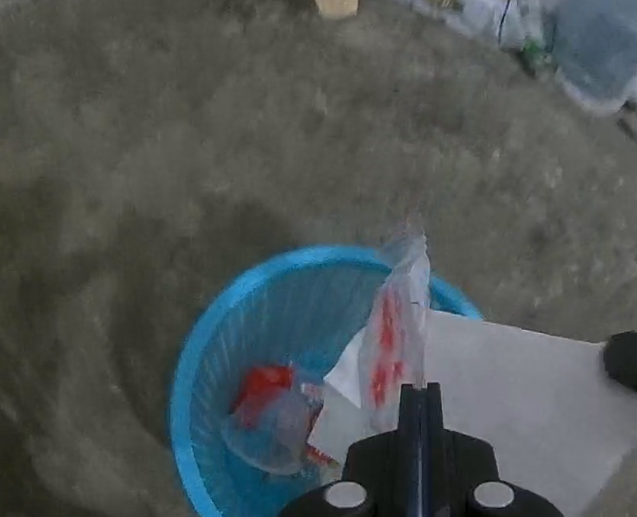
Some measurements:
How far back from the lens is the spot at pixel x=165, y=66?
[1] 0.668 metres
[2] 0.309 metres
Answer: [1]
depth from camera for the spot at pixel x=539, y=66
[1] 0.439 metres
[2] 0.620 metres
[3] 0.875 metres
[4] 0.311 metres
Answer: [3]
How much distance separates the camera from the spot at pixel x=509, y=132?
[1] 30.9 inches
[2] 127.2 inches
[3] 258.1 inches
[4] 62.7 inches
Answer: [1]
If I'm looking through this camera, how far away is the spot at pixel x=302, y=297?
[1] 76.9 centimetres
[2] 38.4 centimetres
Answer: [2]
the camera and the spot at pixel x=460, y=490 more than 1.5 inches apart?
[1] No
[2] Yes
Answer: [2]
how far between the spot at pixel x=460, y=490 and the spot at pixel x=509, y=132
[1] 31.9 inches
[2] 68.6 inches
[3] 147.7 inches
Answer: [1]
